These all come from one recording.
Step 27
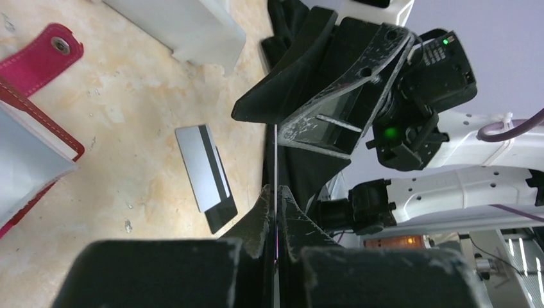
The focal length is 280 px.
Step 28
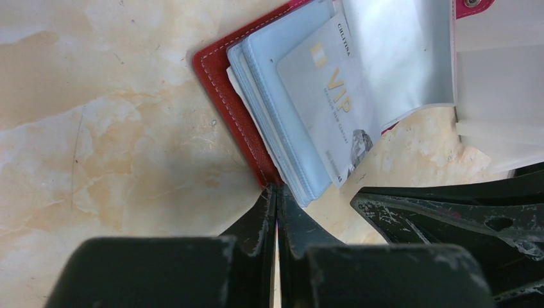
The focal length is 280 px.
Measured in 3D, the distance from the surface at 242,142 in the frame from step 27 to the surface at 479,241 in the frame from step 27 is 95 centimeters.
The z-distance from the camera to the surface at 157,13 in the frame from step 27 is 24 centimeters.
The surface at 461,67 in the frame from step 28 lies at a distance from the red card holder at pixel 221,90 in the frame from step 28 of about 21 centimeters.
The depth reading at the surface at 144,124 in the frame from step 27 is 24 centimeters.
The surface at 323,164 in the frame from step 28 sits 16 centimeters from the camera.
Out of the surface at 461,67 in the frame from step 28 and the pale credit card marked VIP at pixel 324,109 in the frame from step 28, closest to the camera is the pale credit card marked VIP at pixel 324,109 in the frame from step 28.
